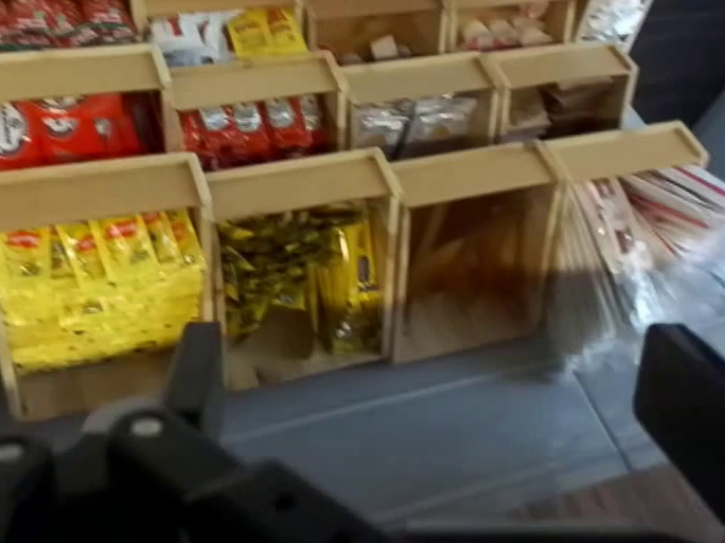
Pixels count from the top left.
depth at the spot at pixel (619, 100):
0.849 meters.
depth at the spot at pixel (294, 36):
0.843 meters.
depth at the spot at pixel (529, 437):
0.784 meters.
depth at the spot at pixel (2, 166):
0.645 meters.
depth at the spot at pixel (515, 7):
0.920 meters.
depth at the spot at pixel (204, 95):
0.786 meters.
